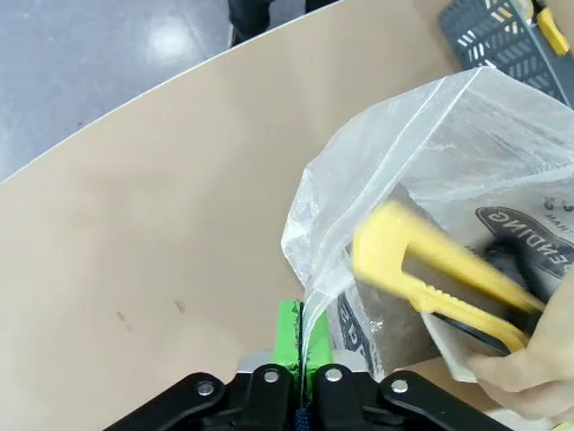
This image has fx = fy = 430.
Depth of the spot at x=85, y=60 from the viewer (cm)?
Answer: 126.4 centimeters
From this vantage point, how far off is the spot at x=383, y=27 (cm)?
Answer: 41.1 centimeters
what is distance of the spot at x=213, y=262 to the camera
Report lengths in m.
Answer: 0.395 meters
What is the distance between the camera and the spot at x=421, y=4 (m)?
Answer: 0.416 meters
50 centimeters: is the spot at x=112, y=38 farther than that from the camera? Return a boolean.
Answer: True
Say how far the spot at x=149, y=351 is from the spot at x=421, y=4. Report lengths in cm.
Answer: 46.0 centimeters
